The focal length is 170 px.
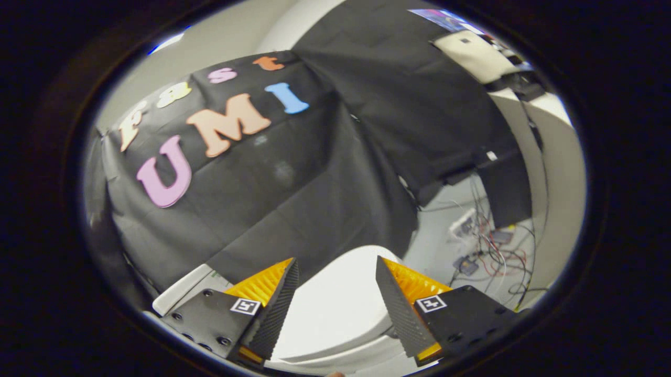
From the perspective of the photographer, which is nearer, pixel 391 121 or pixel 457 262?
pixel 457 262

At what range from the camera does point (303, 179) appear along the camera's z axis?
0.842m

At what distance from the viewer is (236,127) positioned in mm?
662

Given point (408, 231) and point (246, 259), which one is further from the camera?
point (408, 231)

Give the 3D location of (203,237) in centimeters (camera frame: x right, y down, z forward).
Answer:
(-57.6, 20.8, 54.3)

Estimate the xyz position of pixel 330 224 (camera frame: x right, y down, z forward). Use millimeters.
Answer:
(-43, 173, 865)

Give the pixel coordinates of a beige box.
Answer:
[472, 52]

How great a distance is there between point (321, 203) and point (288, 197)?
17.3 centimetres

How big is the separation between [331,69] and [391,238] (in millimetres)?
1396

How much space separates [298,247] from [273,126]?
0.707m

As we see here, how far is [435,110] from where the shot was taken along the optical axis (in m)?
0.778

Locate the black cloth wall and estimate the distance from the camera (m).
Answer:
(293,199), 0.795 m

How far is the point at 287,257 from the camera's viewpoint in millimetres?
716

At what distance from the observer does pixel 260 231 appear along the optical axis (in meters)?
0.686

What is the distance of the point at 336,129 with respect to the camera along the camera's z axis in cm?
100.9

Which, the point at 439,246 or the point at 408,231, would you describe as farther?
the point at 408,231

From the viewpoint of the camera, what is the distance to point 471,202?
769 mm

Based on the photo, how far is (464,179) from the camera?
992 mm

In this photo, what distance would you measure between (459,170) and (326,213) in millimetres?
927
